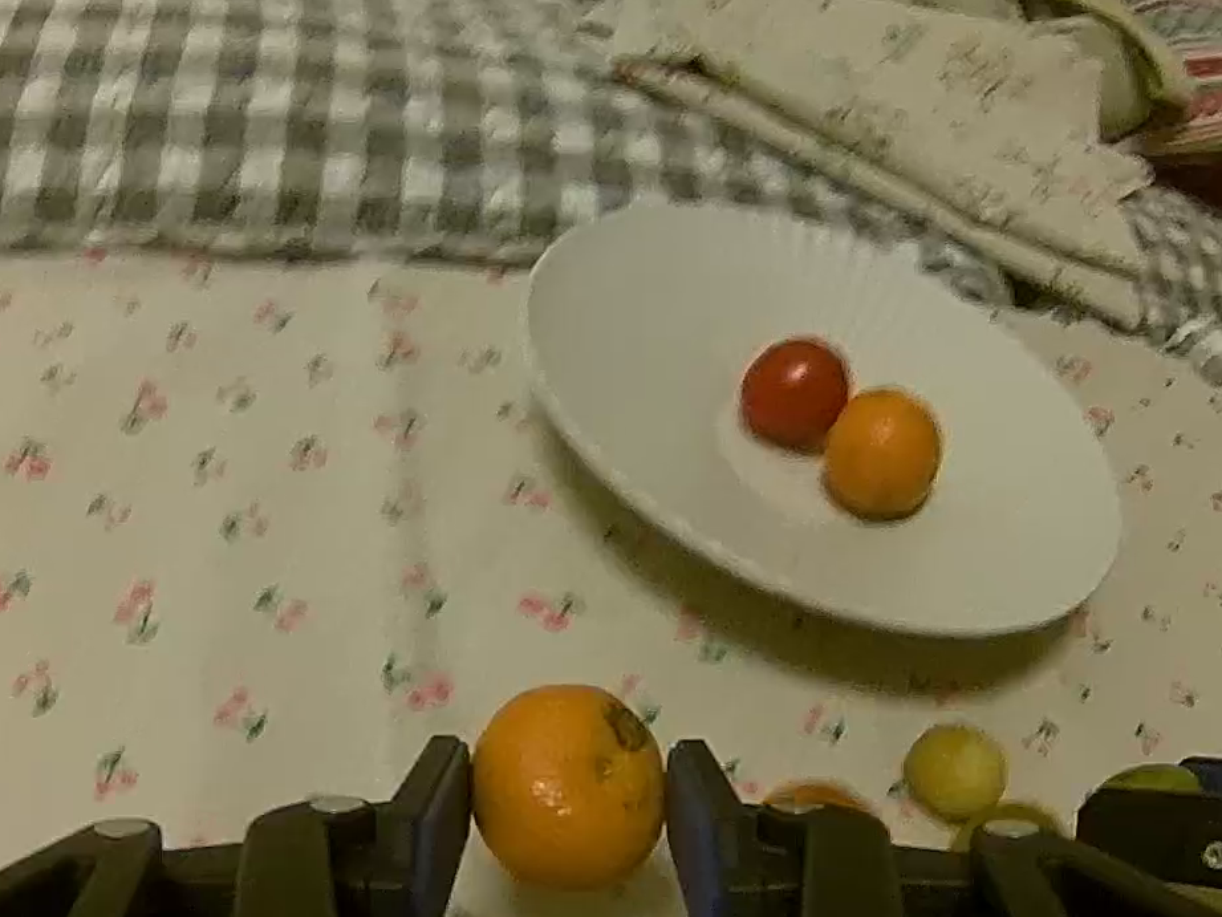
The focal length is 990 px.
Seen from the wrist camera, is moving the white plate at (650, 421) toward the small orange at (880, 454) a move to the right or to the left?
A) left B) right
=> B
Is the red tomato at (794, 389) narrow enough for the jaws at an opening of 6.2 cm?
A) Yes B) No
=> A
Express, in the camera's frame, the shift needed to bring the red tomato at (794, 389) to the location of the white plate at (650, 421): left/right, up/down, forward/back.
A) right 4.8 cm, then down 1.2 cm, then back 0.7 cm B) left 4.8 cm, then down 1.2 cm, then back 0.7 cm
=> B
